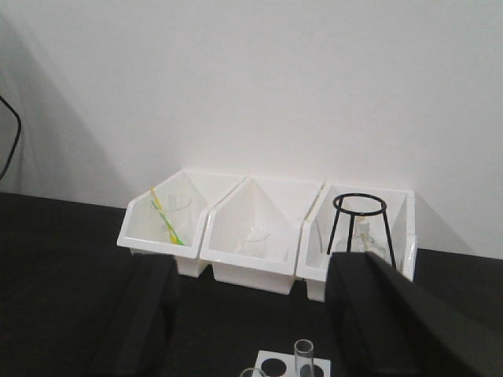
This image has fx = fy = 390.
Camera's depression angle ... 21°
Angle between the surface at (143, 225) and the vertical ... 12°
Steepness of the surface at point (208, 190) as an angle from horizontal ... 86°
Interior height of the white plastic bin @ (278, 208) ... 11.1 cm
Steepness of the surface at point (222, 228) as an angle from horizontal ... 85°
